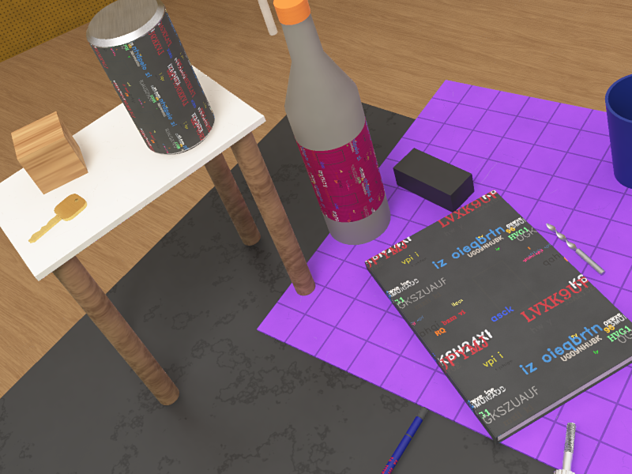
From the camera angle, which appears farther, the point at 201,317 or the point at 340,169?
the point at 201,317

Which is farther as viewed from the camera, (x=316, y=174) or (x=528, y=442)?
(x=316, y=174)

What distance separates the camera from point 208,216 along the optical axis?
966 millimetres

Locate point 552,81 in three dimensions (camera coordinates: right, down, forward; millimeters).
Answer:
(625, -410, 1995)

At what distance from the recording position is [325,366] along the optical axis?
77.6 centimetres

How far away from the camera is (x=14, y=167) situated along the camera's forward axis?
7.743ft

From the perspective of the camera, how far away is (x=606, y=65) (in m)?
1.985

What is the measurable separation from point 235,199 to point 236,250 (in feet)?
0.277

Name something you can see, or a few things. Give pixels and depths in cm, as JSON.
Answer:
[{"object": "key", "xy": [63, 213], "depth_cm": 64.2}]

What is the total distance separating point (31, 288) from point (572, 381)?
162.6 cm

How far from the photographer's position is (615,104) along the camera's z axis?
0.795 m

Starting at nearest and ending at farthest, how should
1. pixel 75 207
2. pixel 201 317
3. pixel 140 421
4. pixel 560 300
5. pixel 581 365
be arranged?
1. pixel 75 207
2. pixel 581 365
3. pixel 560 300
4. pixel 140 421
5. pixel 201 317

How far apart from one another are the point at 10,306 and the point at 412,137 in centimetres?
138.5

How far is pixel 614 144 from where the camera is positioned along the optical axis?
79.1cm

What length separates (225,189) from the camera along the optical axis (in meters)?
0.841

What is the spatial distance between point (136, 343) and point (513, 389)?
1.163ft

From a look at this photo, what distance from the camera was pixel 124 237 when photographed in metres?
2.021

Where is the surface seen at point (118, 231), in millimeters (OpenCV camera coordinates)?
(-534, -14, 2042)
